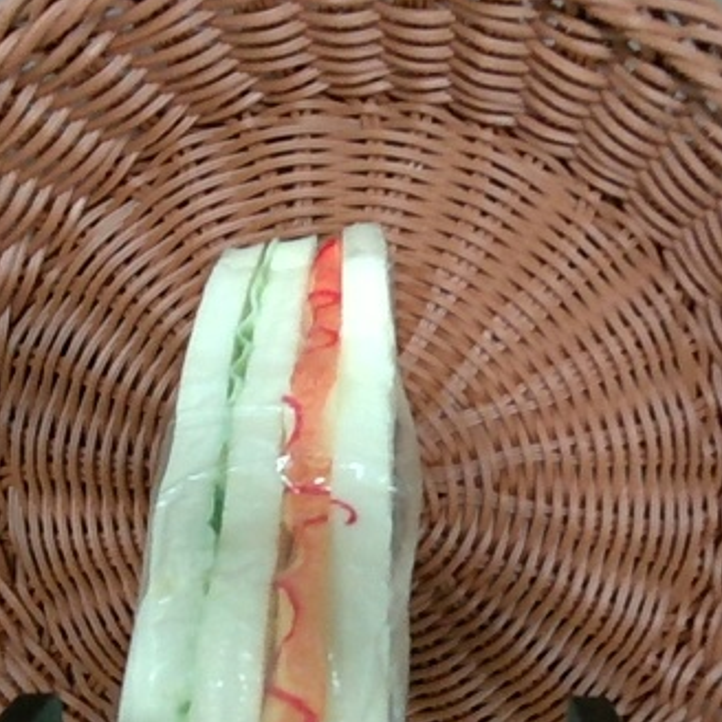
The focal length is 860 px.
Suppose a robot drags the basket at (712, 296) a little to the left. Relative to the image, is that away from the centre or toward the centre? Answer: toward the centre
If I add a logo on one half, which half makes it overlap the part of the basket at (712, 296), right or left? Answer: right
